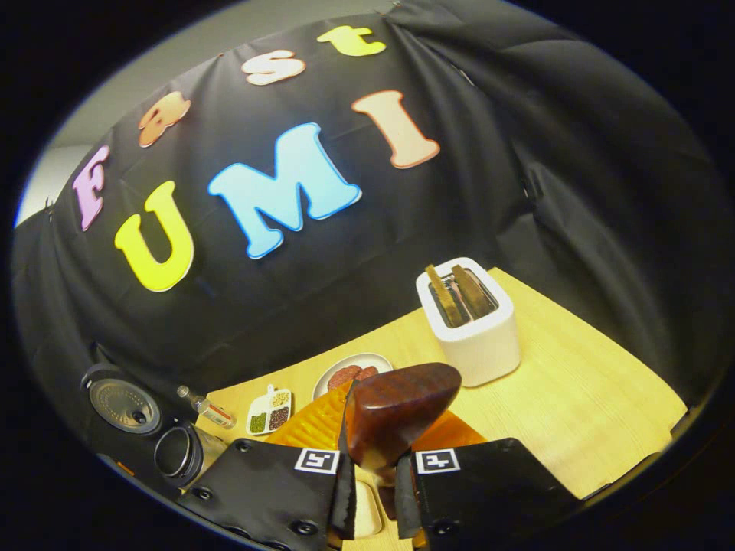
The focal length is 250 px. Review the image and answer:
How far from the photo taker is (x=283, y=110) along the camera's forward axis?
1.721 feet

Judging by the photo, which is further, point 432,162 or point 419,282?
point 432,162

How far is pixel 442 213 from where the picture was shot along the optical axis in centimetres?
70.9

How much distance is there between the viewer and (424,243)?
0.72 metres

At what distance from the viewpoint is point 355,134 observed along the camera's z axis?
59.1cm

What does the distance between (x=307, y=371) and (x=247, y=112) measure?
34.58 inches

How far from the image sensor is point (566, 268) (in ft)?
2.08

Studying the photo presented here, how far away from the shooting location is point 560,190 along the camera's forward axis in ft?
1.83

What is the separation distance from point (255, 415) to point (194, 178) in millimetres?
766

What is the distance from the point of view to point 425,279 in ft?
1.49

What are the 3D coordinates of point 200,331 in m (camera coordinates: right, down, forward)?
(-0.552, 0.204, 0.646)

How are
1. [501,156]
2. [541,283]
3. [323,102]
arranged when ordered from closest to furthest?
[323,102]
[501,156]
[541,283]

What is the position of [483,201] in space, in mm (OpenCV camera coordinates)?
(380, -279, 708)

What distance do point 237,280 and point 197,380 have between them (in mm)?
531

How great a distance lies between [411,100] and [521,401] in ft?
3.06

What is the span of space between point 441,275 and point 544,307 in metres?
0.27

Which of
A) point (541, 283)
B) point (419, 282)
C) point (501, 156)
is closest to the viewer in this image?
point (419, 282)

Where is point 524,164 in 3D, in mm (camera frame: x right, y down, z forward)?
(535, -441, 628)

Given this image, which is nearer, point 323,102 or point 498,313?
point 498,313

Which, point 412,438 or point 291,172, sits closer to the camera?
point 412,438

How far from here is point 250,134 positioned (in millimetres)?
526

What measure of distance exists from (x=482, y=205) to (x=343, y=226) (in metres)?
0.46

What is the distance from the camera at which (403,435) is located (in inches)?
2.34
